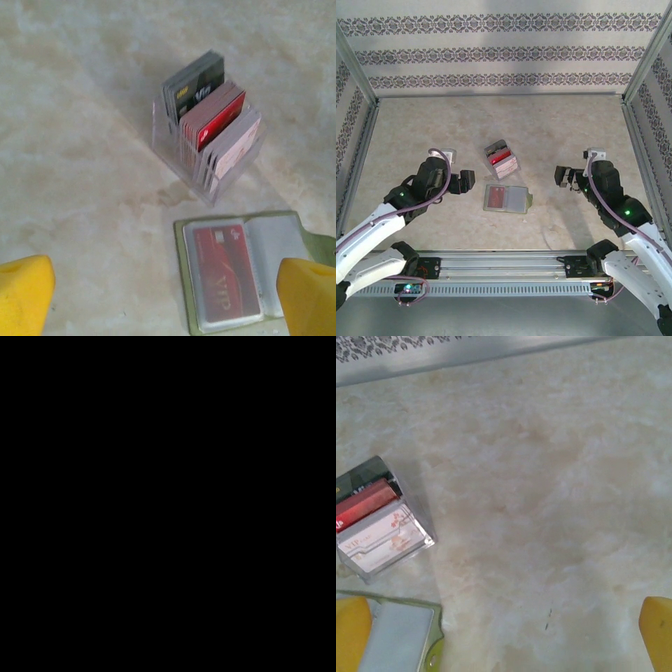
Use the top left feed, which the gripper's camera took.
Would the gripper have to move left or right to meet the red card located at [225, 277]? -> Right.
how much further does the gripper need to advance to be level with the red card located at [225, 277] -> Around 12.4 cm.
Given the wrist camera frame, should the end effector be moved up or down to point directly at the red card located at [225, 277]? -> Down.
